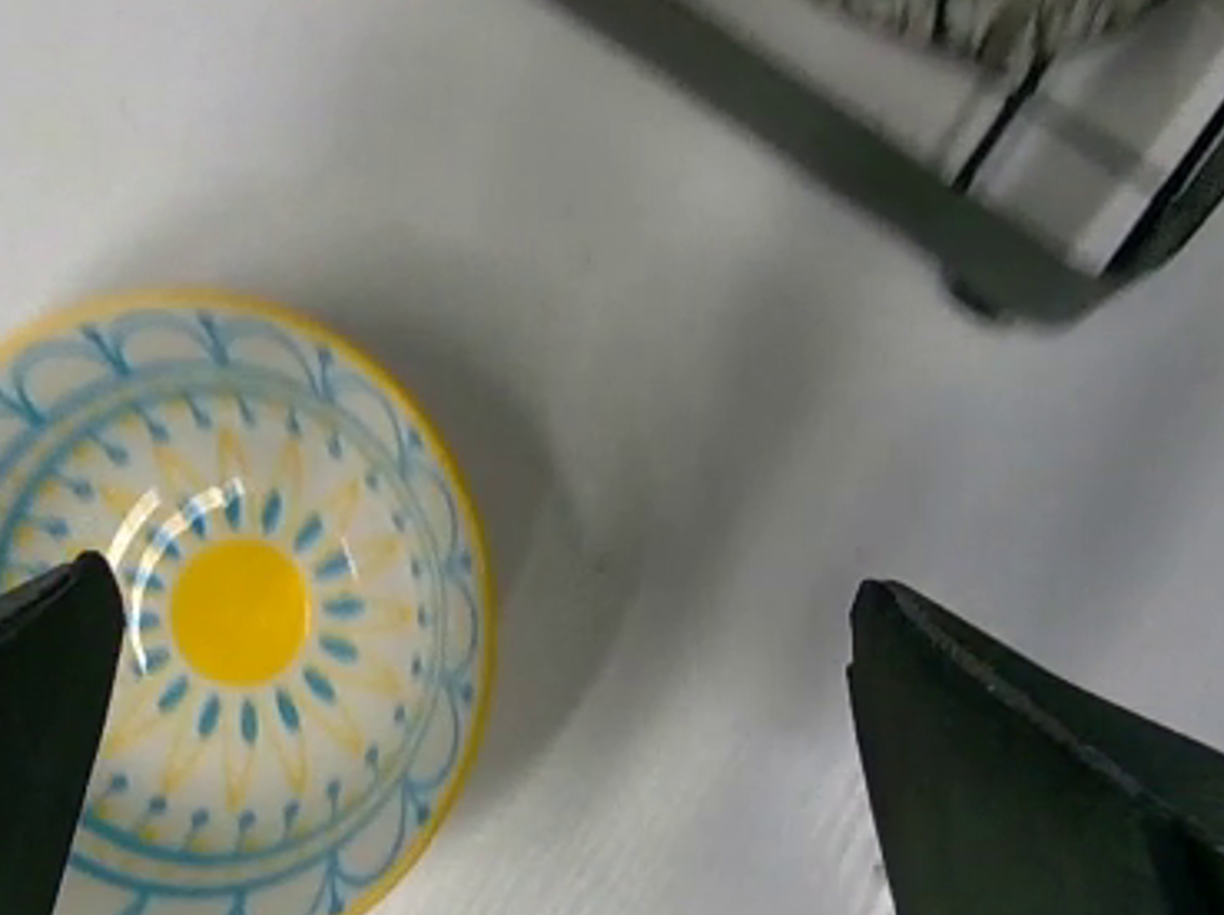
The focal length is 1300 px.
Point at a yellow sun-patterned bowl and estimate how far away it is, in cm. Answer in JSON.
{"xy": [283, 522], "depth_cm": 27.6}
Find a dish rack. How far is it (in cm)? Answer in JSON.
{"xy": [1056, 183], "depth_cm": 25.7}
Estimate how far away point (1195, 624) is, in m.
0.254
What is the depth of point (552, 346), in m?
0.275
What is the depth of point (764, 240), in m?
0.270
